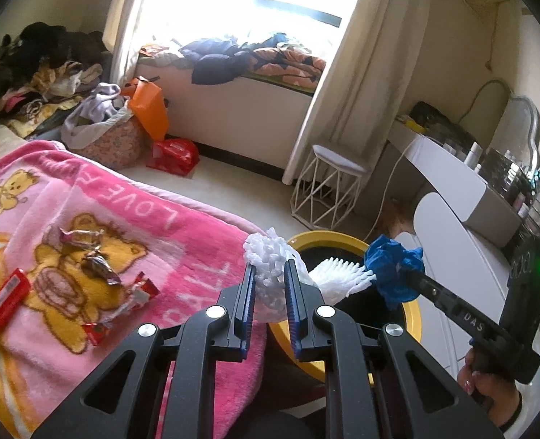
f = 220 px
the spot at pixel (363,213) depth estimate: 148.9 cm.
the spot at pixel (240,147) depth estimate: 149.9 cm.
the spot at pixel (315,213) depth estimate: 132.8 cm.
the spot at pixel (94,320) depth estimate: 17.6 cm.
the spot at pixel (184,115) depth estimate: 139.7 cm.
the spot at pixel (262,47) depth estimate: 112.6 cm.
